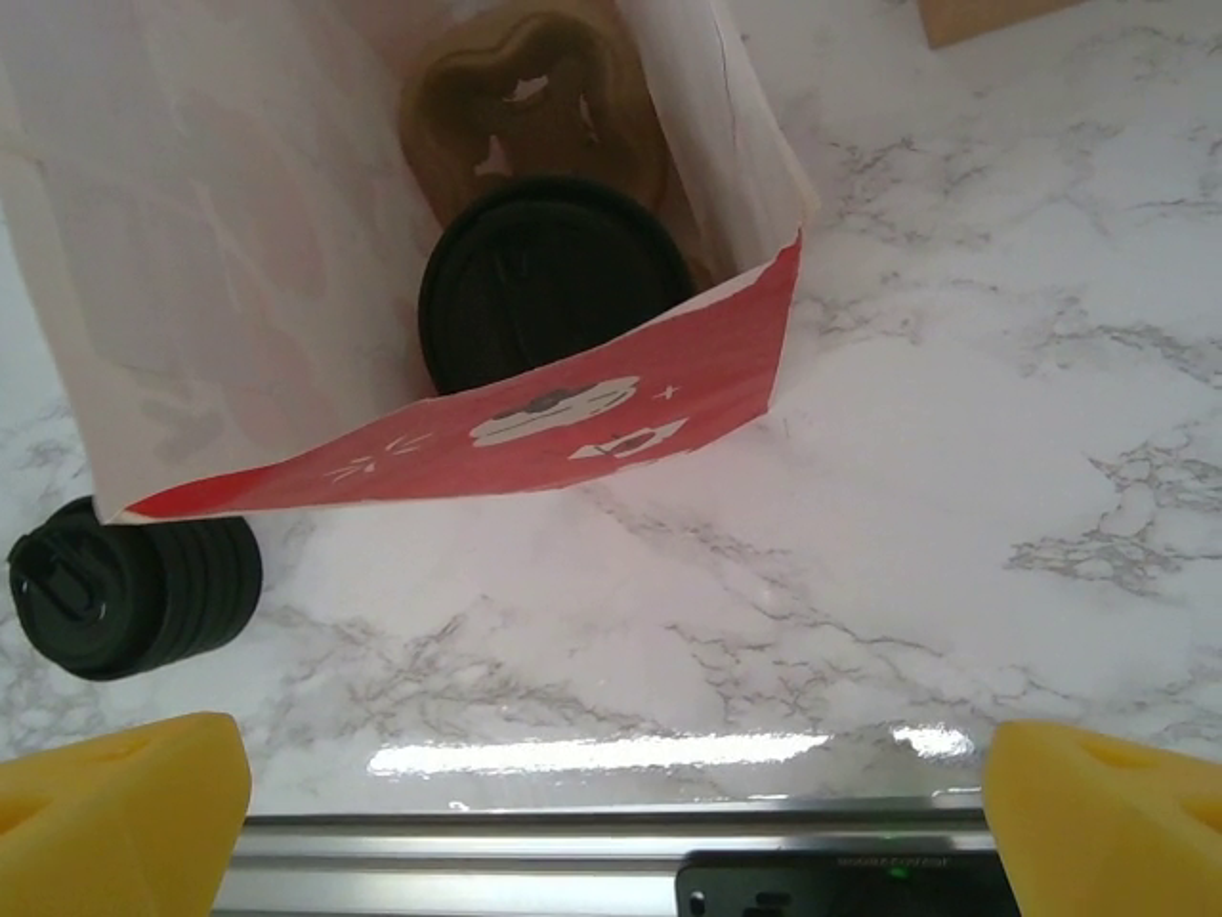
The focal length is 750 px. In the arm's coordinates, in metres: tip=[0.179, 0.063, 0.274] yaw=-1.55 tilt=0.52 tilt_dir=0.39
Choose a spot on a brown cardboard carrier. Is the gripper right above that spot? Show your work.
Brown cardboard carrier: pixel (526, 86)
Spot straight below the gripper: (733, 573)
Offset right in the image: about -0.088 m
Offset up in the image: about 0.219 m
Image right, in the arm's axes = (cos(yaw), sin(yaw)) = (cos(-1.55), sin(-1.55)) = (0.021, -1.000)
Image up, in the arm's axes = (-sin(yaw), cos(yaw)) = (1.000, 0.021)
Move = offset right * image right + offset up * image up = -0.088 * (0.021, -1.000) + 0.219 * (1.000, 0.021) = (0.217, 0.093) m
Goal = tip + move = (0.179, 0.063) + (0.217, 0.093) = (0.396, 0.156) m
Length of the move = sqrt(0.217^2 + 0.093^2) = 0.236 m
Lined up (within 0.02 m)? 0.236 >= 0.02, so no
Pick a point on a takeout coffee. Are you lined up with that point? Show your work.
Takeout coffee: pixel (545, 277)
Spot straight below the gripper: (733, 573)
Offset right in the image: about -0.048 m
Offset up in the image: about 0.099 m
Image right, in the arm's axes = (cos(yaw), sin(yaw)) = (cos(-1.55), sin(-1.55)) = (0.021, -1.000)
Image up, in the arm's axes = (-sin(yaw), cos(yaw)) = (1.000, 0.021)
Move = offset right * image right + offset up * image up = -0.048 * (0.021, -1.000) + 0.099 * (1.000, 0.021) = (0.098, 0.050) m
Goal = tip + move = (0.179, 0.063) + (0.098, 0.050) = (0.277, 0.113) m
Length of the move = sqrt(0.098^2 + 0.050^2) = 0.110 m
Lined up (within 0.02 m)? 0.110 >= 0.02, so no
